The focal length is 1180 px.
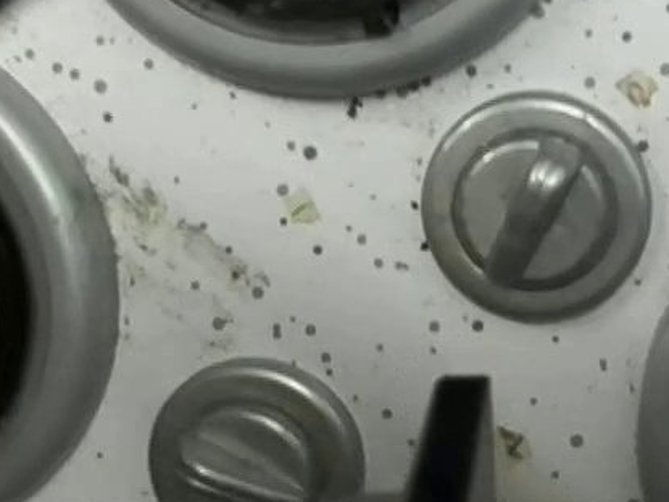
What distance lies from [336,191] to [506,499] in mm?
86

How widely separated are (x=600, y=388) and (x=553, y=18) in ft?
0.29

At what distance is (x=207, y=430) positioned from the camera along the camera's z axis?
0.986 feet

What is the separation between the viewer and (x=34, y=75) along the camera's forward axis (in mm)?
309

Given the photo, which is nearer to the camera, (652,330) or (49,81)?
(652,330)

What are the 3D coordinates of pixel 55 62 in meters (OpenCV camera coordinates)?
(-0.064, -0.045, 0.307)

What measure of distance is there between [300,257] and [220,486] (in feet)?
0.19

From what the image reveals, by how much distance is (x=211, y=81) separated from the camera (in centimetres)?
29.7

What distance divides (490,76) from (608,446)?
0.09 meters

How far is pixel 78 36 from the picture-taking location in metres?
0.30

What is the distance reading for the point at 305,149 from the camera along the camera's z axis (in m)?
0.29

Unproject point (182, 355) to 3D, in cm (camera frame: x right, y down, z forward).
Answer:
(-3.6, 2.6, 30.9)

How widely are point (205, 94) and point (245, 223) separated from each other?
3.2cm

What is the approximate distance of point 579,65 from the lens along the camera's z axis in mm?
270

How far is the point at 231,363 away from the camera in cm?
30.3

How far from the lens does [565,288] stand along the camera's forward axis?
272 millimetres

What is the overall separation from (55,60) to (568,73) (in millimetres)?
123

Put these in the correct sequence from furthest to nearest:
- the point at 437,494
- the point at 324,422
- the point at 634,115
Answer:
the point at 324,422
the point at 634,115
the point at 437,494

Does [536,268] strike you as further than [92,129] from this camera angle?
No

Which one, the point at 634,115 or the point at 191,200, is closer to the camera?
the point at 634,115

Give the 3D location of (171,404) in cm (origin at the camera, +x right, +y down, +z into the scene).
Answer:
(-3.9, 3.8, 30.7)

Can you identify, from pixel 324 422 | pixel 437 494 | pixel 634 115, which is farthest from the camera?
pixel 324 422

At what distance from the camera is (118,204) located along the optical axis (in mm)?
308
